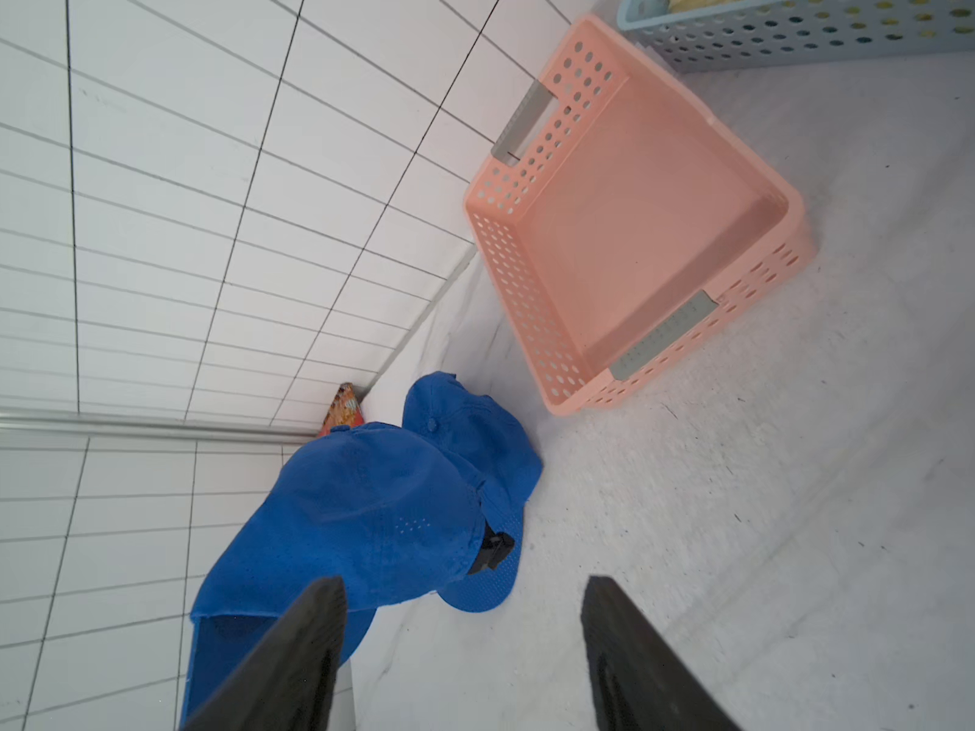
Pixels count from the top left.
The left/right displacement of the pink basket at pixel [638, 224] relative to the tool tip is 169 millimeters to the right.
Aligning the fingers with the pink basket at pixel [638, 224], as seen in the wrist camera, takes a vertical move of 25 millimeters up.
